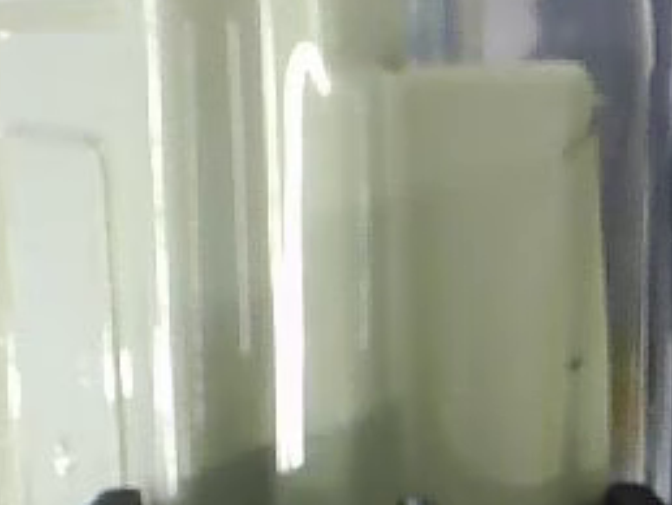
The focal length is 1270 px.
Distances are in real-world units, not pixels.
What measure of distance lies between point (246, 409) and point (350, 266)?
0.051 ft

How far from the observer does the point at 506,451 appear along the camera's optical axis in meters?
0.091

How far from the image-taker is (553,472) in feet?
0.310

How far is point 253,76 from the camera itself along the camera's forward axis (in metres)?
0.092

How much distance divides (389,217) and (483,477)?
0.020 meters

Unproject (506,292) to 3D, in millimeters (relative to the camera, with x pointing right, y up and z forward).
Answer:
(12, -3, 90)

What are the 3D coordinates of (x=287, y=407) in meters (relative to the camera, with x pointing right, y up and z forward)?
(-0.003, -0.011, 0.093)

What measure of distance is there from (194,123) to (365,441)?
26 millimetres

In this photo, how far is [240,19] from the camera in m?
0.093

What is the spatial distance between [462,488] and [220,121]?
32 mm

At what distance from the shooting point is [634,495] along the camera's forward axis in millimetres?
110

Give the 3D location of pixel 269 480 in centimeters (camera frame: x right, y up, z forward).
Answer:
(-0.5, -1.7, 9.5)

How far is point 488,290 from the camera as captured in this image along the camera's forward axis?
8.9cm

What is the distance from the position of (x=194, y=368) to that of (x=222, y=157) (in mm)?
16

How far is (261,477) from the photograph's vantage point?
0.096 meters

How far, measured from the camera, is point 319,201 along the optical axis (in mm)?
88

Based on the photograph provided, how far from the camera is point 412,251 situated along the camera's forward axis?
0.087m

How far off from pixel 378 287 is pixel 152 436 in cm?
2.8
